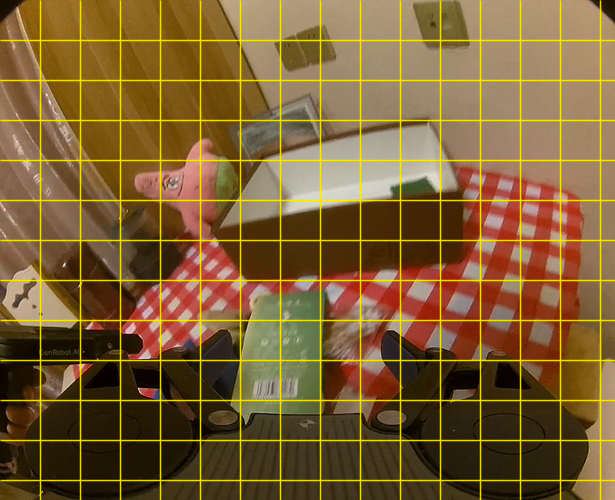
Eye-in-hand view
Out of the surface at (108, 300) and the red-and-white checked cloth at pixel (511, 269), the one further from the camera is the surface at (108, 300).
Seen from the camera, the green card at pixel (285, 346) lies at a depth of 12 in.
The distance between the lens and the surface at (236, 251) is 17 in.
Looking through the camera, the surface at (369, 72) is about 19 in away.
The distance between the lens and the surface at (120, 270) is 22 in.
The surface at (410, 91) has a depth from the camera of 18 in.
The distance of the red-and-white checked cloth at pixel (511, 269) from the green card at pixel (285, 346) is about 12 in.
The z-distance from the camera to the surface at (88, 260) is 18 in.
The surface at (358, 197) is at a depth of 21 in.
